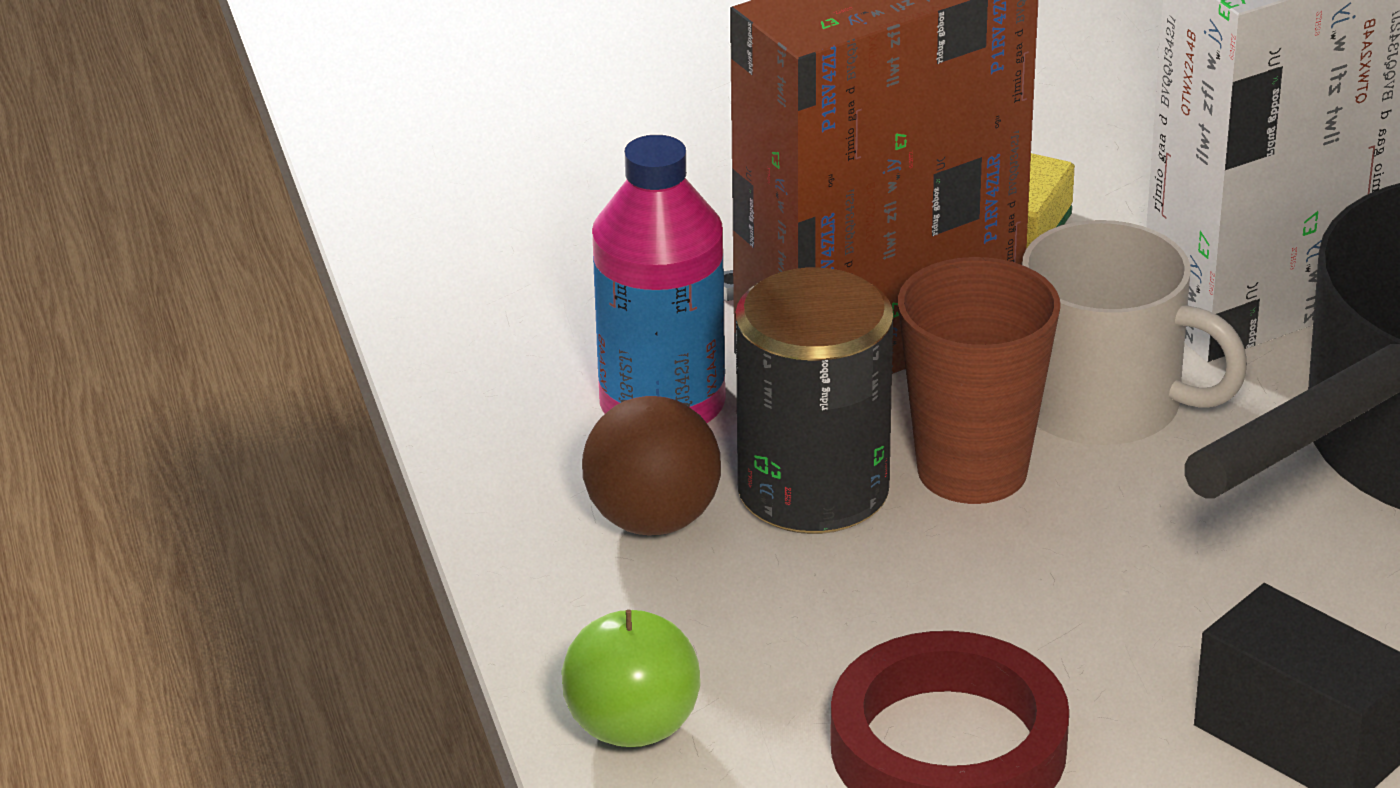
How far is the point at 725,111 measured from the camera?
192.3 centimetres

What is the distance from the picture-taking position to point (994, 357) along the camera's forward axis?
155.6 centimetres

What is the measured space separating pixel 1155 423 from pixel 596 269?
0.289m

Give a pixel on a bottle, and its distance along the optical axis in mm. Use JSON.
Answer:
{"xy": [659, 285], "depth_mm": 1617}

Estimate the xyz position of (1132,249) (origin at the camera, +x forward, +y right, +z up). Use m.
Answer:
(1.679, 0.218, 0.073)

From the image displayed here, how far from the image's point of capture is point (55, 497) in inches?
112.85

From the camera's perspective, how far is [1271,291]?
5.603 feet

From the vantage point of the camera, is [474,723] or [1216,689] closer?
[1216,689]

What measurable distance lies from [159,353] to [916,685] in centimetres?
165.4

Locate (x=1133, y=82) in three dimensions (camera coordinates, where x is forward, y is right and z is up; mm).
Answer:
(1942, 253, 181)

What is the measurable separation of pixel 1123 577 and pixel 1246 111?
24.1cm

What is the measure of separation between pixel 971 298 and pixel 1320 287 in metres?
0.168

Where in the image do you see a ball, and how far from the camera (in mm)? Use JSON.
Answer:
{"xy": [651, 465], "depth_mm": 1561}

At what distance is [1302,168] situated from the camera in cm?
167.1

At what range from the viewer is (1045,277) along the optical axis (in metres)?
1.681

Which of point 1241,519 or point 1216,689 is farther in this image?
point 1241,519

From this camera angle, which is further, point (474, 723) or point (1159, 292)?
point (474, 723)

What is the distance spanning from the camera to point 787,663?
1526 millimetres

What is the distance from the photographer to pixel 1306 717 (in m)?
1.432
